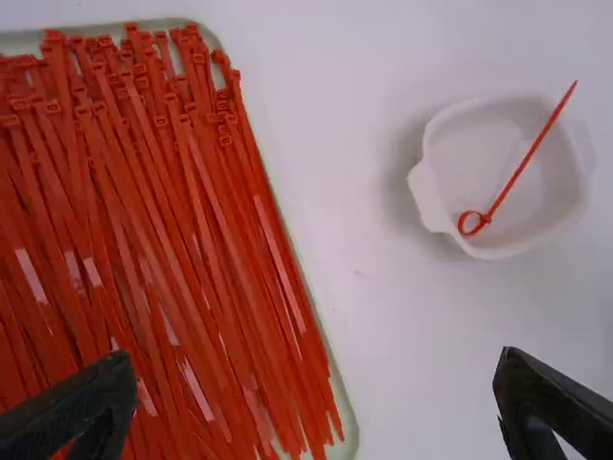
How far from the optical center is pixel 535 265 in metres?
0.394

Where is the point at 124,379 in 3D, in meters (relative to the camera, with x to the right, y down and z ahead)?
(-0.045, 0.035, 0.089)

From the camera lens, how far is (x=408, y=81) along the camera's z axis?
0.374m

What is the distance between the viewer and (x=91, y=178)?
25.1 centimetres

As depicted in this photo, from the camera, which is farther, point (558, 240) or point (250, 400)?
point (558, 240)

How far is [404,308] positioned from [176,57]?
0.282m

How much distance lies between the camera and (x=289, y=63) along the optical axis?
1.087 ft

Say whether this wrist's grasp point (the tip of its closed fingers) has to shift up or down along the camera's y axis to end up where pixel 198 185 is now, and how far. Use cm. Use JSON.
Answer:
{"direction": "up", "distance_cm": 7.0}

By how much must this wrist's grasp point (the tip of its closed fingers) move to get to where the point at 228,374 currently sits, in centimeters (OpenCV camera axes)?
(-6.2, 6.5, 16.9)

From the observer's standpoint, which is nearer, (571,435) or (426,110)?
(571,435)

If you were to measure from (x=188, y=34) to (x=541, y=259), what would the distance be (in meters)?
0.403

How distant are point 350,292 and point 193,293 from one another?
128 millimetres

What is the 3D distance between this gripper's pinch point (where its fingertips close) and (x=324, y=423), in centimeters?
22.2

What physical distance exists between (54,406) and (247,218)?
22.5 centimetres

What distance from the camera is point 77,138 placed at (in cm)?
25.0

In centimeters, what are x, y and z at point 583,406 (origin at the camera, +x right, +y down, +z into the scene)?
(4.7, 3.0, 6.5)

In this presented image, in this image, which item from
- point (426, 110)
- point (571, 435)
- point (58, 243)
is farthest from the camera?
point (426, 110)

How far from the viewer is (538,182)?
40.5cm

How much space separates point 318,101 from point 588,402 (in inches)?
12.27

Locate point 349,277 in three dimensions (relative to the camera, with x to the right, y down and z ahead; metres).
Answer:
(0.029, 0.037, 0.320)

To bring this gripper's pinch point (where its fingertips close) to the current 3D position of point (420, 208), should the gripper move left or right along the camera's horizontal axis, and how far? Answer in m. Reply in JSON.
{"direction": "right", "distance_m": 0.086}

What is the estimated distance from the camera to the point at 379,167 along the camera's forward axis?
13.67 inches

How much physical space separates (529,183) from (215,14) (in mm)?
354

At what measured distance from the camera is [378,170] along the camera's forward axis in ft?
1.136

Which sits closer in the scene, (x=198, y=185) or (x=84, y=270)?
(x=84, y=270)

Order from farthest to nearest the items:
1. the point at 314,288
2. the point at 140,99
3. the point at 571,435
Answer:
the point at 314,288, the point at 140,99, the point at 571,435

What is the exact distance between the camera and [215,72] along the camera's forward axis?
301 mm
